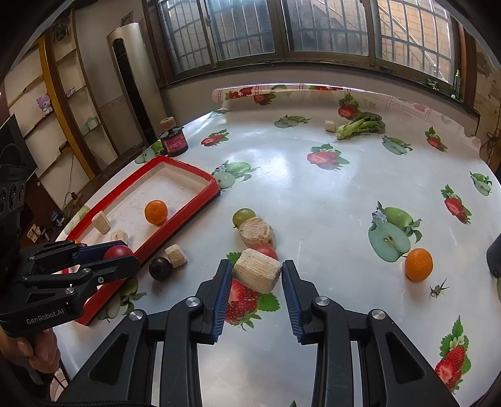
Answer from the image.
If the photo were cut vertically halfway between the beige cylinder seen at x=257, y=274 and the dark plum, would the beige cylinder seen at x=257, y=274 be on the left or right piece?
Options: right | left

right

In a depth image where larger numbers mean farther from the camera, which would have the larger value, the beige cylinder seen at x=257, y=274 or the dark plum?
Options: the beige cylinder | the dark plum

the dark plum

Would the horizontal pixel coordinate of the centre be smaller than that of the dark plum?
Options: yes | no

no

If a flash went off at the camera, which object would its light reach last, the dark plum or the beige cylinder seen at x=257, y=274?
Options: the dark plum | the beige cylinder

the dark plum

